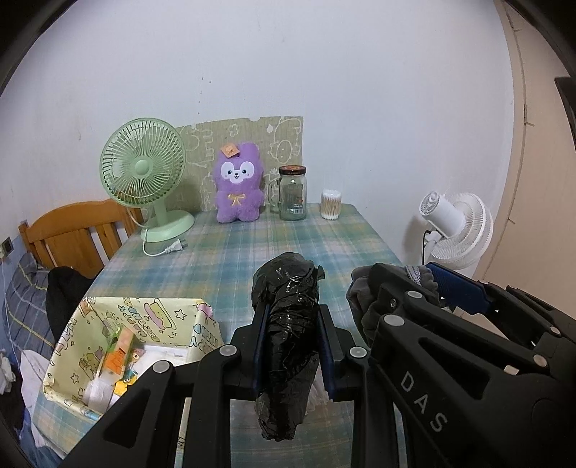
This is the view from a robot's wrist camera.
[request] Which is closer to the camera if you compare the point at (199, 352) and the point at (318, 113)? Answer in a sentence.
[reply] The point at (199, 352) is nearer the lens.
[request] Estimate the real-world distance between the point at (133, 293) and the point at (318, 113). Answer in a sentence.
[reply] My estimate is 66.4 cm.
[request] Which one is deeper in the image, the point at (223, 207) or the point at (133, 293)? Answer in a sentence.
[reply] That would be the point at (223, 207).
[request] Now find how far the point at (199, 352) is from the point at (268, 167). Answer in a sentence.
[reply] I get 57.7 cm.
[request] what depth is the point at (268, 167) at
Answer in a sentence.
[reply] I'd say 63.7 cm.
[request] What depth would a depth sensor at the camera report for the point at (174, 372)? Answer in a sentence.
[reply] It's 6.2 cm away.
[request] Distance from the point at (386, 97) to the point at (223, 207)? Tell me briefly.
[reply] Approximately 61.9 cm.
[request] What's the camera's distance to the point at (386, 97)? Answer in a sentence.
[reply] It's 53.4 cm away.
